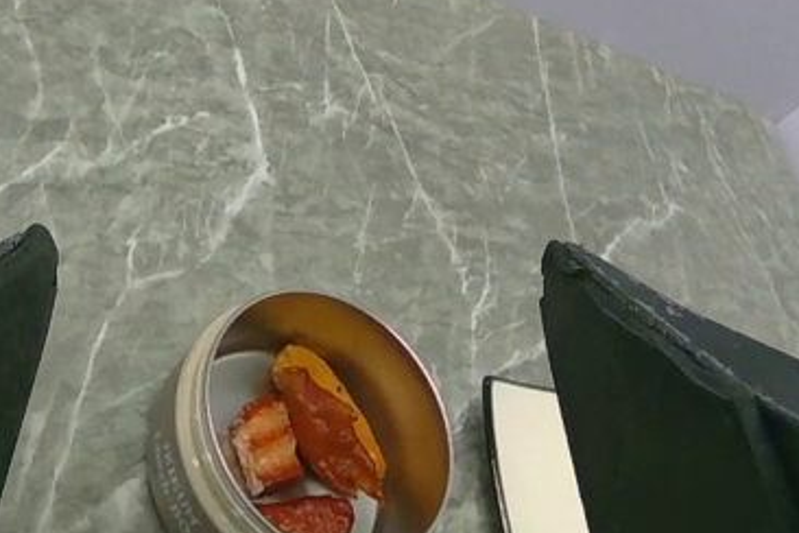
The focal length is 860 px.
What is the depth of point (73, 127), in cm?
41.6
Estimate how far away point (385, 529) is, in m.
0.346
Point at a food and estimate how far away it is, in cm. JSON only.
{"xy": [260, 433], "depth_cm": 33.6}
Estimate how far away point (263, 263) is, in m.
0.426
